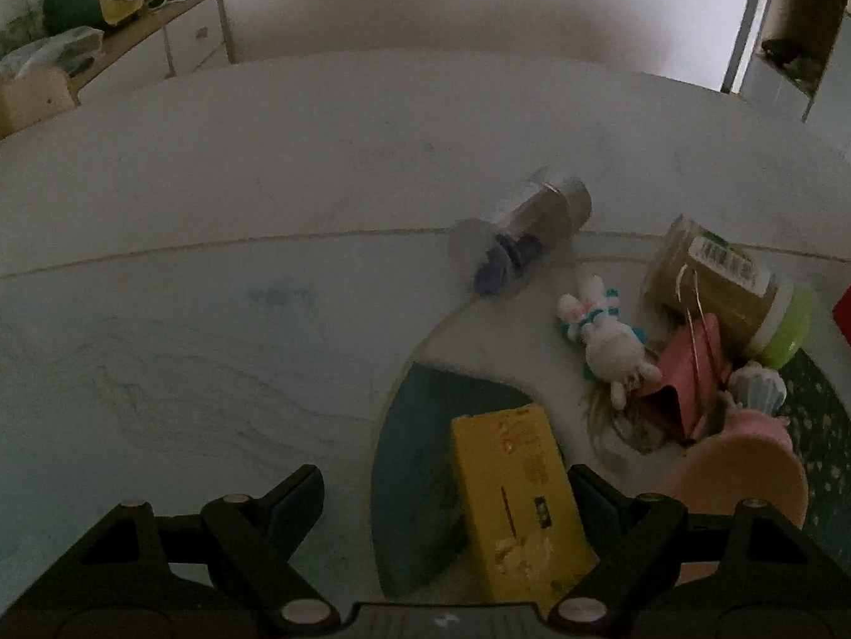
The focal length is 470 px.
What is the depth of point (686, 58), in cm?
94.0
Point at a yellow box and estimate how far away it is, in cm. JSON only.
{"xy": [531, 549], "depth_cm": 12.6}
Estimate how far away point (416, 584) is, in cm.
14.8
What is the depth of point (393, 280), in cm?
22.6
